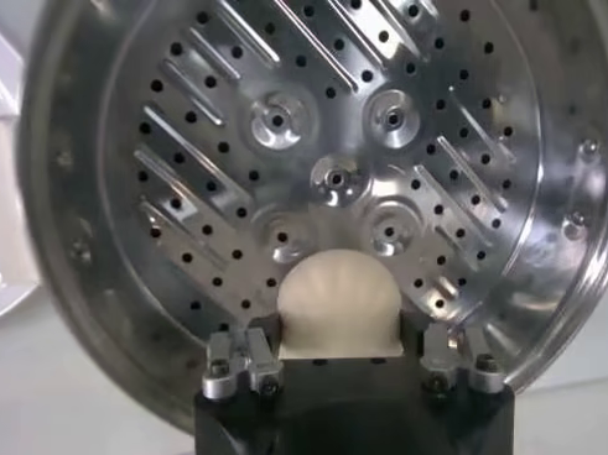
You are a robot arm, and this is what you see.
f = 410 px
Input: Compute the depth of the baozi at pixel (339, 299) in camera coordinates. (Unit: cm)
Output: Around 23.0 centimeters.
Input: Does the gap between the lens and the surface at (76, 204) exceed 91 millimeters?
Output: yes
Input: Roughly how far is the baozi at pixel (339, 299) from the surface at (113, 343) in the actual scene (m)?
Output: roughly 0.118 meters
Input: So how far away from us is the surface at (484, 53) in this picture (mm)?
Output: Looks like 242 millimeters.
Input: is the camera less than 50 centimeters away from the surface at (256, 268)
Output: yes
